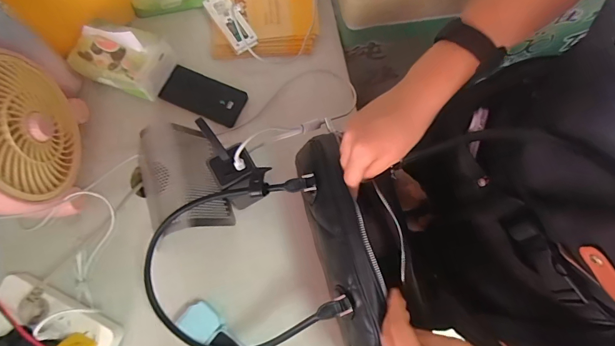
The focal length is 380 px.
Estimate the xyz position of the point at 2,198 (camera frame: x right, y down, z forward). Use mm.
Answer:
(-365, 31, 451)

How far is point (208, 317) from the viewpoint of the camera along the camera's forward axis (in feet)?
1.715

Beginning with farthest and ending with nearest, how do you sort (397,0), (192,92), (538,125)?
(192,92) → (397,0) → (538,125)

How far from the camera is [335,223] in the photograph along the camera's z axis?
423 mm

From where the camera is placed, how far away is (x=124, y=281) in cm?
56.3

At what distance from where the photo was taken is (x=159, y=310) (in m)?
0.499

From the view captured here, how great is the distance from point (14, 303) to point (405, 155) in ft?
1.806

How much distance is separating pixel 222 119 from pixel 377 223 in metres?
0.304

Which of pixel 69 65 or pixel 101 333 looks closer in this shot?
pixel 101 333

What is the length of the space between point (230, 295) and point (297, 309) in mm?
103

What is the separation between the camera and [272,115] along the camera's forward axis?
25.15 inches

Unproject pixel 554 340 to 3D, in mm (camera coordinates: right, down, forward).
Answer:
(258, 175, 393)

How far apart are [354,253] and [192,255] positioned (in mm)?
278

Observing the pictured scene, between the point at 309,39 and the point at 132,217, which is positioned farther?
the point at 309,39

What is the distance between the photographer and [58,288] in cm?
53.7

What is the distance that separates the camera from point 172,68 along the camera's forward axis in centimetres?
62.9

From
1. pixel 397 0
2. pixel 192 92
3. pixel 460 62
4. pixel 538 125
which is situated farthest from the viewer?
pixel 192 92

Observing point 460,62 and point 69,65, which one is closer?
point 460,62

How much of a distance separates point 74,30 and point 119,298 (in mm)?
466

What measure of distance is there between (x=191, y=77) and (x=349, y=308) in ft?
1.519

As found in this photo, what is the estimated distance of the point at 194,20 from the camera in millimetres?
704

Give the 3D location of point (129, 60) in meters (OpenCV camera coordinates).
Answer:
(-0.272, -0.173, 0.576)

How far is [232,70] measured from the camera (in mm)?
662
